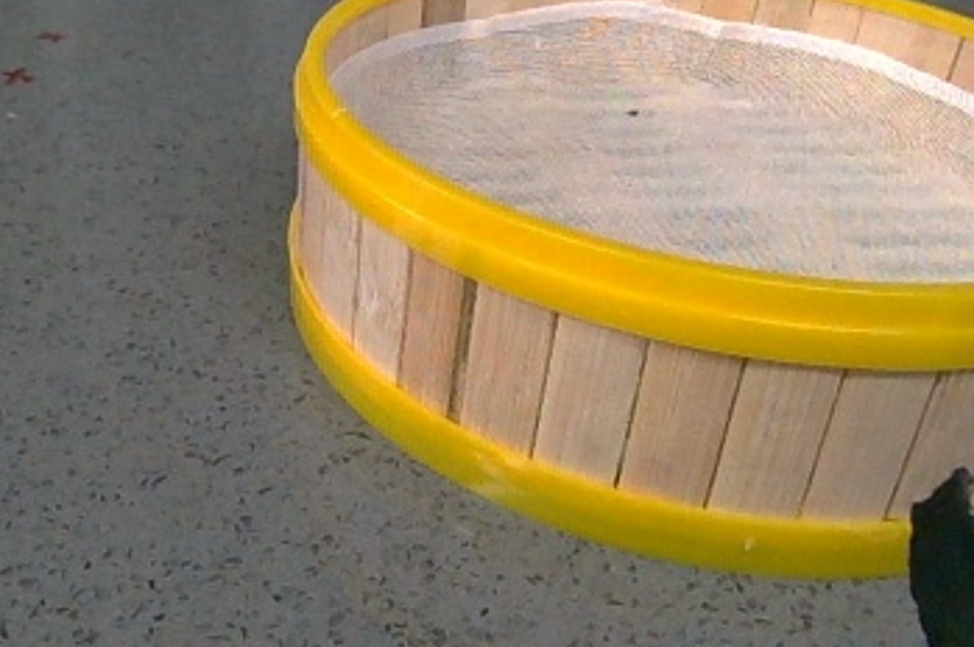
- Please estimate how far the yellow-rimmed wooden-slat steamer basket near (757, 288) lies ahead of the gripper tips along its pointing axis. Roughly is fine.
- 9 centimeters
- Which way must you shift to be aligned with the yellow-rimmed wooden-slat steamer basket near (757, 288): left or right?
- Right
